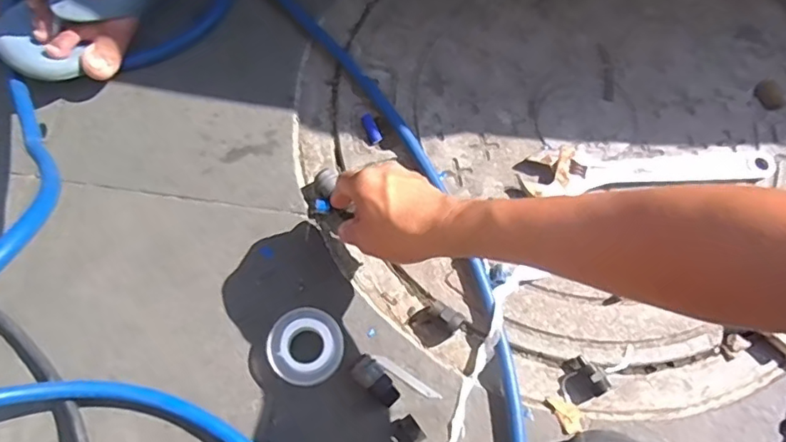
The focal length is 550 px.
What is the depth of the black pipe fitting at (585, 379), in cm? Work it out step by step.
Opposite edges: (560, 391), (606, 373)
Real size ≈ 4.8 cm
Size in the image = √((606 - 560)² + (391 - 373)²) = 49 px
Depth = focal length × real size / size in the image = 550 × 4.8 / 49 = 53.9 cm
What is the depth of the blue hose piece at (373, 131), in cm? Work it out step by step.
Opposite edges: (365, 113), (378, 144)
Real size ≈ 3.8 cm
Size in the image = √((378 - 365)² + (144 - 113)²) = 34 px
Depth = focal length × real size / size in the image = 550 × 3.8 / 34 = 61.5 cm
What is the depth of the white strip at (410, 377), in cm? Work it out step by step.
Opposite edges: (373, 355), (437, 399)
Real size ≈ 7.6 cm
Size in the image = √((437 - 373)² + (399 - 355)²) = 78 px
Depth = focal length × real size / size in the image = 550 × 7.6 / 78 = 53.6 cm
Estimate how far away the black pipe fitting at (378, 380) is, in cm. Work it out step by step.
Opposite edges: (356, 360), (396, 401)
Real size ≈ 5.3 cm
Size in the image = √((396 - 356)² + (401 - 360)²) = 57 px
Depth = focal length × real size / size in the image = 550 × 5.3 / 57 = 51.1 cm
